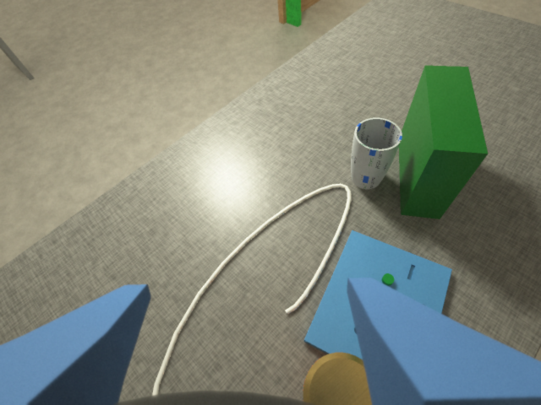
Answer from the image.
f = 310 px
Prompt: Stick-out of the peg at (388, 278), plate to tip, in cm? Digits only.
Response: 0.6

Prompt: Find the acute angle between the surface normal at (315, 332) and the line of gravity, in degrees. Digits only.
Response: 0

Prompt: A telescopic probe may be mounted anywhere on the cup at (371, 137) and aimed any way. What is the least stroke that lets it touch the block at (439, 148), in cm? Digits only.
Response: 1.9

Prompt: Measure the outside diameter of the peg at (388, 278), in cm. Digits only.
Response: 1.3

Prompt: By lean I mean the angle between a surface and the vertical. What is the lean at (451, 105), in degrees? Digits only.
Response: 90

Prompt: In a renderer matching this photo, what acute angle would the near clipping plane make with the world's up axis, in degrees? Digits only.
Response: 57

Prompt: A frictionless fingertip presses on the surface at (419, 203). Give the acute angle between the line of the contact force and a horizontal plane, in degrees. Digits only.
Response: 0

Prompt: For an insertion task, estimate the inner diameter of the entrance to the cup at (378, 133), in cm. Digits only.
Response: 5.1

